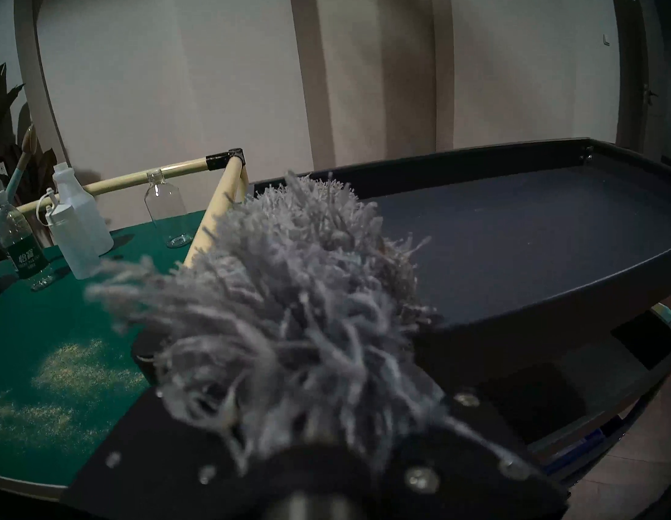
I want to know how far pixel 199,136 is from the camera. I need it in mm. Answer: 1441 millimeters
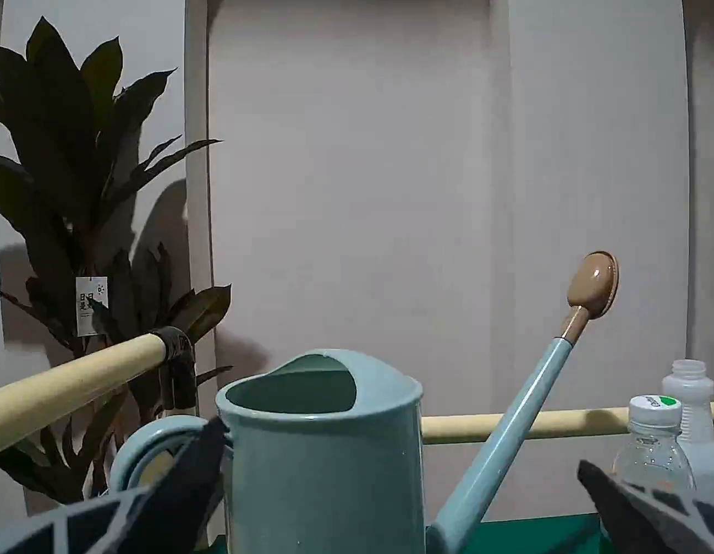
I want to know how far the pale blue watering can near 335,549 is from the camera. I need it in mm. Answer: 243 millimeters
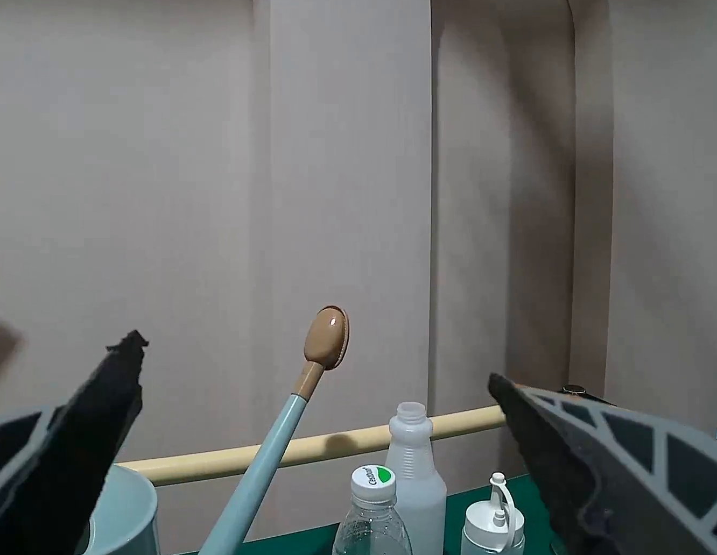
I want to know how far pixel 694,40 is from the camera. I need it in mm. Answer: 2060 millimeters
